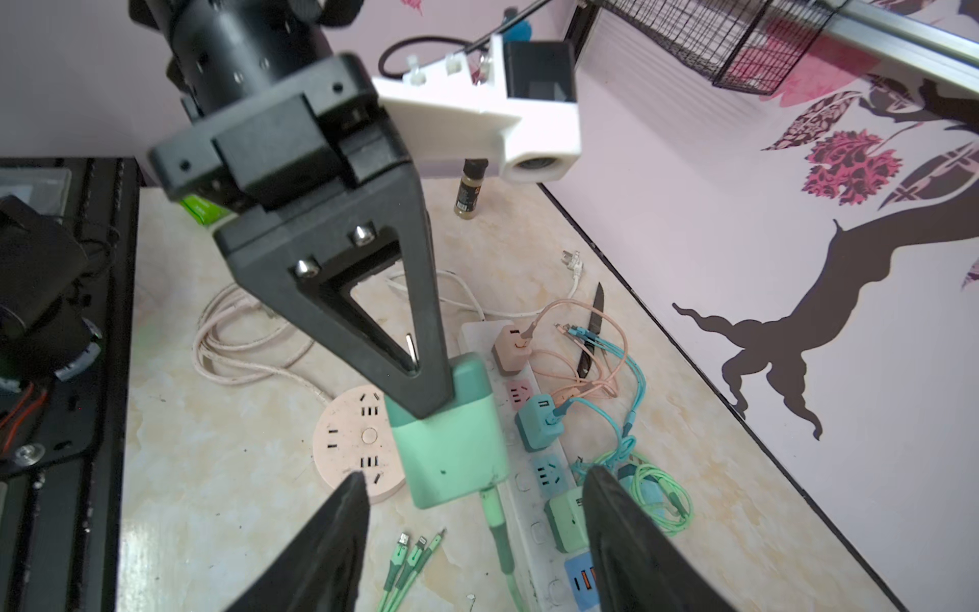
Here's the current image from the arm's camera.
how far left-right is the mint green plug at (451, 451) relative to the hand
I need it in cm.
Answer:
1 cm to the left
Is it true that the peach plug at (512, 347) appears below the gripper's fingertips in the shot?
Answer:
no
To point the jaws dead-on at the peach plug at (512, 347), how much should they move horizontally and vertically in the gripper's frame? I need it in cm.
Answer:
4 cm to the right and 14 cm down
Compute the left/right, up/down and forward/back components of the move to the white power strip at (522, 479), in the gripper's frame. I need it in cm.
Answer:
4 cm to the right, 22 cm down and 17 cm forward
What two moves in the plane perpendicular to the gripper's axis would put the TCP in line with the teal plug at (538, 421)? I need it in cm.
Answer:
6 cm to the right and 17 cm down
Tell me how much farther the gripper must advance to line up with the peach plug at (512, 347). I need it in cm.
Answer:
roughly 26 cm
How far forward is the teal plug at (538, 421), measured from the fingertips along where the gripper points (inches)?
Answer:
roughly 8 in
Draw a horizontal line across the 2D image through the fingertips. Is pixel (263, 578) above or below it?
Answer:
below
